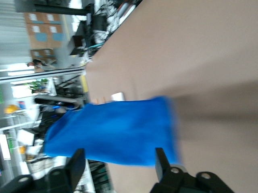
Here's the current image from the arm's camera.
Please report the distance between the fingertips and the towel near (117, 132). Measure in m.
Approx. 0.122m.

